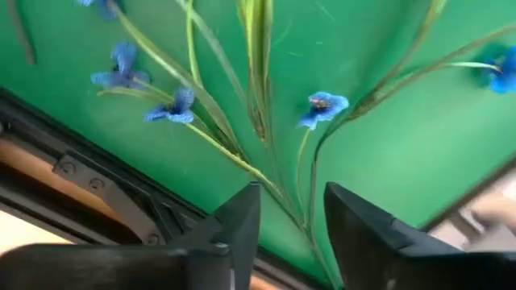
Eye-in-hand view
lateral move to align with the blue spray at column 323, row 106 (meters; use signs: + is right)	0.04
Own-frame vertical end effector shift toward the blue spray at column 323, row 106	up
